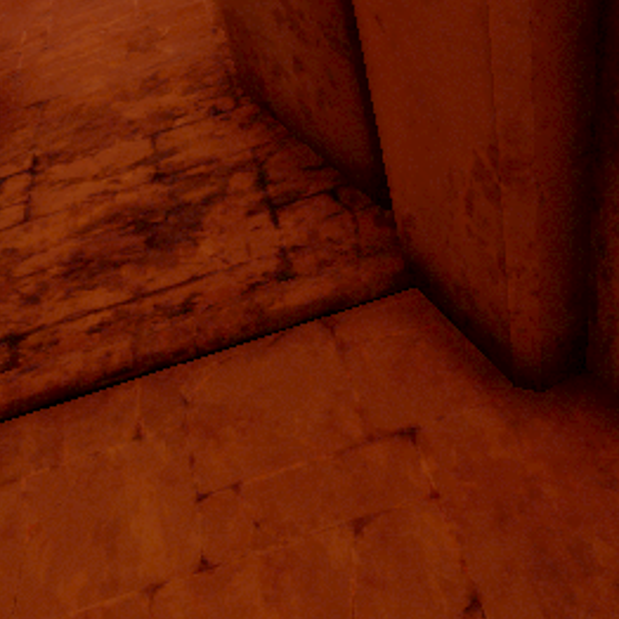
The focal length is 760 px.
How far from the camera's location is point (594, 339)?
302 cm

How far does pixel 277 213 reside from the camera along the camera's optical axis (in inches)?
175

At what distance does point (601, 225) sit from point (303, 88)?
91.7 inches

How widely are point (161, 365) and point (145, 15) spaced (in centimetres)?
472

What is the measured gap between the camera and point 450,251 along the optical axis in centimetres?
315

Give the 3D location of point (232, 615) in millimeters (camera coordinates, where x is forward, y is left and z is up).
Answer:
(2778, 280, -1117)

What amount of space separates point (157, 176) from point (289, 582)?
3109 mm

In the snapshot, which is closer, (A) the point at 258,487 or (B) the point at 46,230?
(A) the point at 258,487

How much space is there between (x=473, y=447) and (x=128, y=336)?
1887 millimetres

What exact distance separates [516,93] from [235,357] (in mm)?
1977

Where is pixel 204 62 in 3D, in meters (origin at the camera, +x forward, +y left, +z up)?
(6.16, 0.86, 2.02)

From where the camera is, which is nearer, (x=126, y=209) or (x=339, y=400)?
(x=339, y=400)

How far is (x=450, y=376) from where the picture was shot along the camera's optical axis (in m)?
3.32

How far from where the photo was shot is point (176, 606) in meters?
2.85

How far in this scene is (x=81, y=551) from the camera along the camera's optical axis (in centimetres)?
312

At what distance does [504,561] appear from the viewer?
2.69m

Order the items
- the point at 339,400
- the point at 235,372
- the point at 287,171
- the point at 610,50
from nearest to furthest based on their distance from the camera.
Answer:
the point at 610,50 < the point at 339,400 < the point at 235,372 < the point at 287,171

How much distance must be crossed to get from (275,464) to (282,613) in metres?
0.64

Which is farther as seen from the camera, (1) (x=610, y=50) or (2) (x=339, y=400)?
(2) (x=339, y=400)

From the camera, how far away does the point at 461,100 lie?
8.02 feet

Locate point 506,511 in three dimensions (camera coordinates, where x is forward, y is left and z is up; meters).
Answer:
(2.82, -0.73, -0.75)

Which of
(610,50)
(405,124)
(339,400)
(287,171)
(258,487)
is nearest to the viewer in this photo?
(610,50)

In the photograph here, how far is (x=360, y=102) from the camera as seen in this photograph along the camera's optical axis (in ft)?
12.5
